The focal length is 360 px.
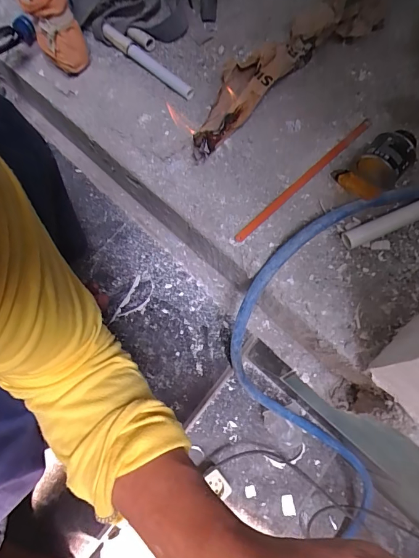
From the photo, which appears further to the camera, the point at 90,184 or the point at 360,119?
the point at 90,184

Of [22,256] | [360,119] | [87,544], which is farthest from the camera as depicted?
[360,119]

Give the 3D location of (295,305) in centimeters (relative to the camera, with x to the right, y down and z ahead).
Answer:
(12.2, 3.7, 51.1)

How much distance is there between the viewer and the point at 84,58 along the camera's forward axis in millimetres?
603

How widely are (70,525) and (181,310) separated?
368 millimetres

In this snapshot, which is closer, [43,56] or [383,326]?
[383,326]

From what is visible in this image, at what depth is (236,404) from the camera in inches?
30.68

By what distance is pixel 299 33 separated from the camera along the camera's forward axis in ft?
2.048

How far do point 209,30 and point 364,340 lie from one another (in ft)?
2.022

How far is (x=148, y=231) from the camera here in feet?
2.280

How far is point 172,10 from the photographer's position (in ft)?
2.280

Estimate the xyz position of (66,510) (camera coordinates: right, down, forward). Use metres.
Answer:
(-0.219, 0.355, 0.552)

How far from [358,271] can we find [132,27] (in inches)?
23.25

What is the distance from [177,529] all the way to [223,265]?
0.418m

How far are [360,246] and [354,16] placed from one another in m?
0.434

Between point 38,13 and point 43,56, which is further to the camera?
point 43,56

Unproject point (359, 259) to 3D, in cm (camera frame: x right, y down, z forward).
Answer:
(21.3, -2.8, 51.2)

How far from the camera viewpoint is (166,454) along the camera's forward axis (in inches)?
10.22

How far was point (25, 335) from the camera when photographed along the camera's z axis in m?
0.255

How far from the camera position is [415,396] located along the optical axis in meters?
0.404

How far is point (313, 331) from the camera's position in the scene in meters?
0.507

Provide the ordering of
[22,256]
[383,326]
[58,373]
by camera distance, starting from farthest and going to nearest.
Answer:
[383,326] → [58,373] → [22,256]

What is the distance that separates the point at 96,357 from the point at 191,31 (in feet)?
2.116
